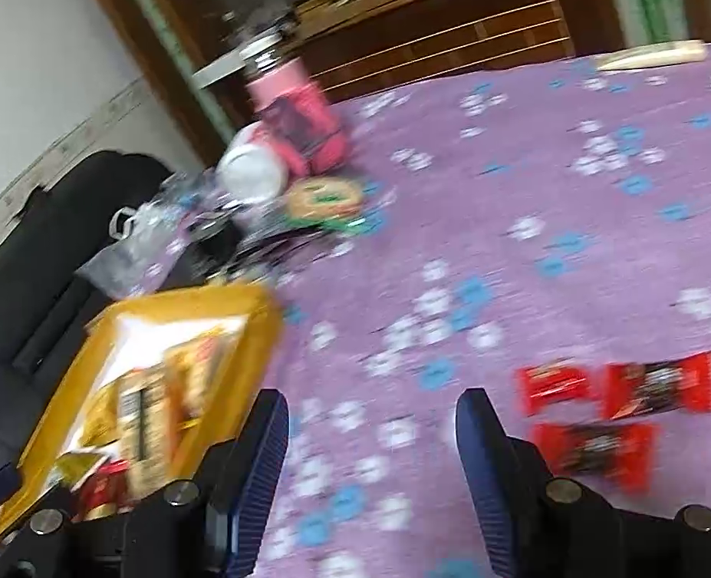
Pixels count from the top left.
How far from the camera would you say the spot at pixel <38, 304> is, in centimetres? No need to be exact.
111 centimetres.

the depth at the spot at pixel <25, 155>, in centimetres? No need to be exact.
130 centimetres.

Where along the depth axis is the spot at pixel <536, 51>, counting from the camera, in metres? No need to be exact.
0.99 metres.

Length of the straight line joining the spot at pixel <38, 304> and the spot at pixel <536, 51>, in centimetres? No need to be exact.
148 centimetres.

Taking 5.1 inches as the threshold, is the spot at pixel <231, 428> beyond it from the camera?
Yep.

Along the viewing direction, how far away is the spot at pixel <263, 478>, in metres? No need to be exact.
0.09 metres.

